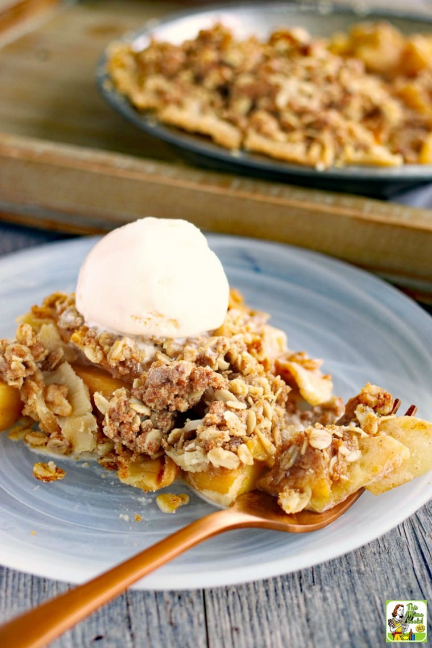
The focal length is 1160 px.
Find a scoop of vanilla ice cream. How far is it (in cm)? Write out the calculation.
Location: (153, 282)
Opposite edges: (78, 281), (227, 282)
Size in the image = sqrt((227 - 78)^2 + (282 - 281)^2) = 149 px
Actual size: about 5.3 cm
Depth = focal length * actual size / size in the image = 1160 * 5.3 / 149 = 41.3 cm
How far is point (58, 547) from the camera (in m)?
0.360
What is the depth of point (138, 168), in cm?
53.8
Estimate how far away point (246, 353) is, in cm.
40.7
